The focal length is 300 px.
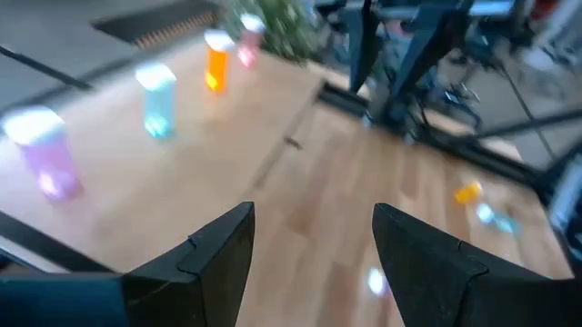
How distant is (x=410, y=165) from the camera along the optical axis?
611mm

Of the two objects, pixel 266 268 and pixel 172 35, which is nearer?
pixel 266 268

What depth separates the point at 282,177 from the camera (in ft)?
1.613

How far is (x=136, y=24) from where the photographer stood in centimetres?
249.0

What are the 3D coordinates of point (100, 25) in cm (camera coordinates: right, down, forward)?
(-154.3, -112.4, 233.6)

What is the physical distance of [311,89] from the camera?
0.424 meters

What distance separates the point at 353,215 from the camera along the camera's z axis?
471 millimetres

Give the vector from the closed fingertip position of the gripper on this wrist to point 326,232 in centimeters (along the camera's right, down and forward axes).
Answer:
(4.0, 7.9, 32.6)

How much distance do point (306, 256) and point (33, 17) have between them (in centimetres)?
290.0

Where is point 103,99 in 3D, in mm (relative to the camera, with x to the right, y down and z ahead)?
(-192, -67, 295)

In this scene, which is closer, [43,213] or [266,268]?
[43,213]

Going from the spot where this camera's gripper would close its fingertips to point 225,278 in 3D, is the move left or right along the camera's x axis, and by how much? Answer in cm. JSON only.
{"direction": "left", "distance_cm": 2.6}

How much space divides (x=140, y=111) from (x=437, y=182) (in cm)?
54.4

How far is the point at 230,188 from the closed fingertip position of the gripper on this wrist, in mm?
161

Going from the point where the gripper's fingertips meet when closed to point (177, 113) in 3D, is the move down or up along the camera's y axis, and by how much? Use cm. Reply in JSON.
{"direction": "up", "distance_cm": 7.4}

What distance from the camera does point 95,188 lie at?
0.732ft

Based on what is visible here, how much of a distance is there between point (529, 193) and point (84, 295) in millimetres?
829

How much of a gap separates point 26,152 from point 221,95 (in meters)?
0.205

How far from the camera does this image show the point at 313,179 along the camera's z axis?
20.01 inches

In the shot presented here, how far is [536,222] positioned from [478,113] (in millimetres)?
2635

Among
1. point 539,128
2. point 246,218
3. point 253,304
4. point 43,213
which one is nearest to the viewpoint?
point 246,218

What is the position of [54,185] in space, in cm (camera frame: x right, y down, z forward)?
(-16.7, 1.4, 20.4)

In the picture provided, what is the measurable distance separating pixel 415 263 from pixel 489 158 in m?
0.747

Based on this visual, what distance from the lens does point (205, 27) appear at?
279.8 centimetres

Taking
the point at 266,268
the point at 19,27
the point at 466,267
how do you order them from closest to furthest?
1. the point at 466,267
2. the point at 266,268
3. the point at 19,27

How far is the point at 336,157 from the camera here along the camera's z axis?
565 millimetres

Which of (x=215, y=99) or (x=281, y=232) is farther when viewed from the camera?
(x=281, y=232)
